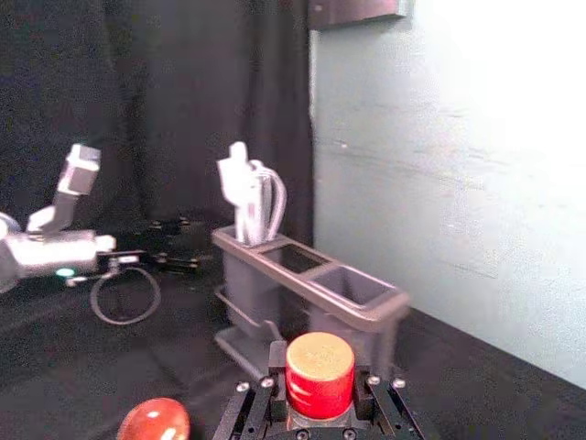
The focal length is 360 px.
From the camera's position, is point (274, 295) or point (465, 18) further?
point (465, 18)

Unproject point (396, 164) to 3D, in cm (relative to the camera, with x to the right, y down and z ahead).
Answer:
(25.1, -13.6, 87.2)

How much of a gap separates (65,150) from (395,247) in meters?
0.812

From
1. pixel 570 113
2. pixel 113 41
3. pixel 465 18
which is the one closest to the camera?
pixel 570 113

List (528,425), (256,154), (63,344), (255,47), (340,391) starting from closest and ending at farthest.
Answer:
(340,391) → (528,425) → (63,344) → (255,47) → (256,154)

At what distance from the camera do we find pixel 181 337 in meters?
0.492

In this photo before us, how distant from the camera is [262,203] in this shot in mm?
412

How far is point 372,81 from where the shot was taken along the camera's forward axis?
868 mm

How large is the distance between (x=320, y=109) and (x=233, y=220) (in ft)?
1.331

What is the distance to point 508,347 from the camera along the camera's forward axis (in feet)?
2.530

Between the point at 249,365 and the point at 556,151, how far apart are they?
2.056ft

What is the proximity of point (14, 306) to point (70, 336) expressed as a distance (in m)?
0.149

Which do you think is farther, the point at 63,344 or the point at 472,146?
the point at 472,146

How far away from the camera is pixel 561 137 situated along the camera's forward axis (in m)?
0.618

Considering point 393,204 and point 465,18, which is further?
point 393,204

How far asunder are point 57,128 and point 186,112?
28.9 cm

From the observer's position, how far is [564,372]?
70.2cm

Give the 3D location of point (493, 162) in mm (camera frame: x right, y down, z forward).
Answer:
(397, -115, 709)

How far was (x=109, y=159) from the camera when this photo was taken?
2.755 feet

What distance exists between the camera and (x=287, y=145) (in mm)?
1036

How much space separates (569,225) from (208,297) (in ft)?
2.118

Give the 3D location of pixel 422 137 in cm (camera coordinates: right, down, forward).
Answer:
(29.2, -18.6, 80.7)

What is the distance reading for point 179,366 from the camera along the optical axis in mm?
444
